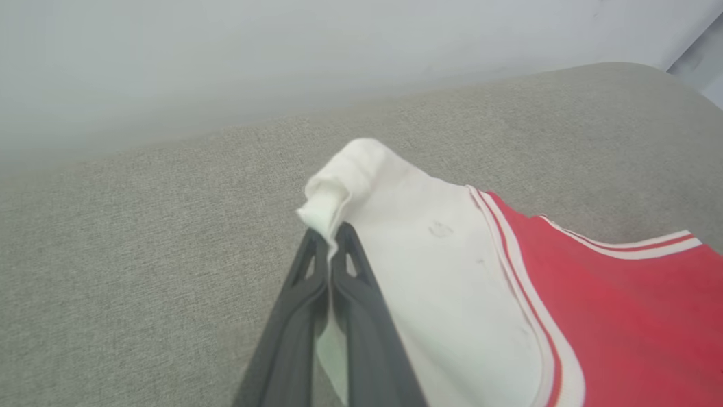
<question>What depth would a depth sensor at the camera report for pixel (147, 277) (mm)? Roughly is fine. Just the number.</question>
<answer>205</answer>
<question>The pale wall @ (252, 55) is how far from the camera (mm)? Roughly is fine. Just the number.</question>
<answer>413</answer>
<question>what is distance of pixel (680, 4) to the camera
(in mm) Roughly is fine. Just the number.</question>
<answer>715</answer>
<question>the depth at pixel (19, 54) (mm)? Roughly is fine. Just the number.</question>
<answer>304</answer>
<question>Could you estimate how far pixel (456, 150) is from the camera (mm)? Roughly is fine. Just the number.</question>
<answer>315</answer>
